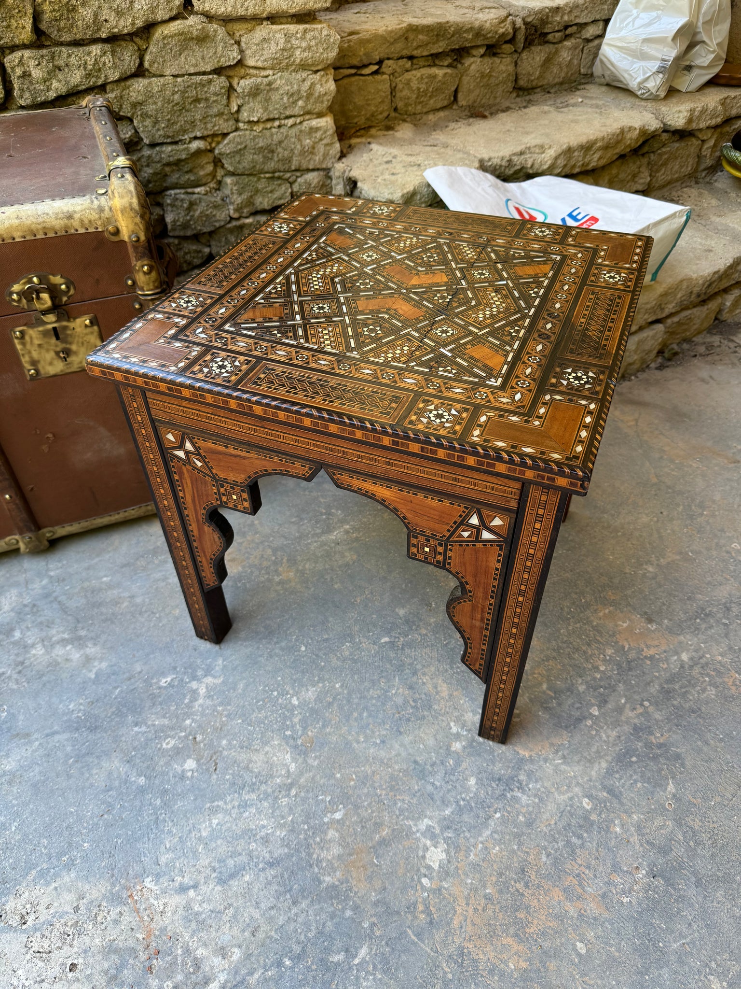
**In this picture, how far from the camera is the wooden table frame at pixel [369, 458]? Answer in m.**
0.833 meters.

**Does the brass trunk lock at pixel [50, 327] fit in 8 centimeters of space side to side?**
No.

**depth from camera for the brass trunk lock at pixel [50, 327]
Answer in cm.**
106.7 centimeters.

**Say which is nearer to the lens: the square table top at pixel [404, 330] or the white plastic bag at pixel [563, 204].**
The square table top.

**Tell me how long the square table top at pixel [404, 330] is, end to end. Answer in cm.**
53.4 centimeters.

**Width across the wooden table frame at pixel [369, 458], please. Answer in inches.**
19.7 inches.

